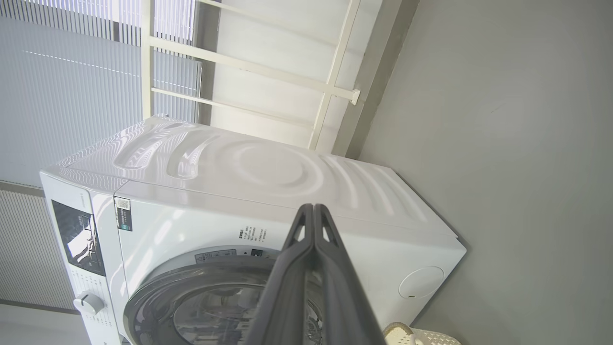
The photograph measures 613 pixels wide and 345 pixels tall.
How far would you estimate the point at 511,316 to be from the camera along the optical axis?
0.396m

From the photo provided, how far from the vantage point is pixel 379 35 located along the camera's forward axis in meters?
1.037

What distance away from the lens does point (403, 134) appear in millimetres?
845

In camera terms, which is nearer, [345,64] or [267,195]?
[267,195]

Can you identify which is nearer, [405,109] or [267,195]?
[267,195]

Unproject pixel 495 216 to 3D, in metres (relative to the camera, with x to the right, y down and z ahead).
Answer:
(0.375, 0.091, 0.461)

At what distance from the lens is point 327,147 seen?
4.171 feet

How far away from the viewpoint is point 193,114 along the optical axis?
113.4cm

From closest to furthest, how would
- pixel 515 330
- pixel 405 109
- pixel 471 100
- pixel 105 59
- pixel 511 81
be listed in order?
pixel 515 330
pixel 511 81
pixel 471 100
pixel 405 109
pixel 105 59

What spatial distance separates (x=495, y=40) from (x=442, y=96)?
181mm

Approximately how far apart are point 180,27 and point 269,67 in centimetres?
41.5

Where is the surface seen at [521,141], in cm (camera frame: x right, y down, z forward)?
(40.6, -5.6, 43.3)

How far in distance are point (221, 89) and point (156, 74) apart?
0.295 meters

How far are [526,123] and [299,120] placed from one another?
89.1 centimetres

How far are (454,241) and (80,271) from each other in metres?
0.729

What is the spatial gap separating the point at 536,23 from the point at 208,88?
1.130m

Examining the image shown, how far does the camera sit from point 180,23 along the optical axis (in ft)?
3.234

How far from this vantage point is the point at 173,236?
15.31 inches

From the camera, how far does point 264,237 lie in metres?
0.404

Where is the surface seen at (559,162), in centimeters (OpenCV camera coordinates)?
(40.8, -1.5, 36.5)

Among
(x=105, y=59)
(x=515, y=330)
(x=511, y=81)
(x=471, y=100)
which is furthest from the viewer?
(x=105, y=59)

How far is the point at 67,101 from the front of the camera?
1.052 m
